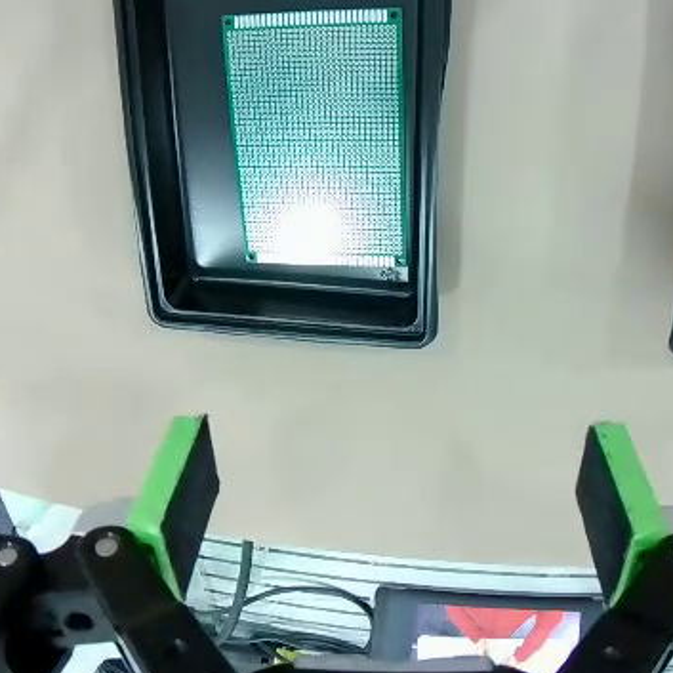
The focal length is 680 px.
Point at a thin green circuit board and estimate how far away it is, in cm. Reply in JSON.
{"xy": [313, 75], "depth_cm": 29.1}
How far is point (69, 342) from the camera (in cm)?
37.3
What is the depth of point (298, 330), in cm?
31.4
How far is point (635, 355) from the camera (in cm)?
32.8
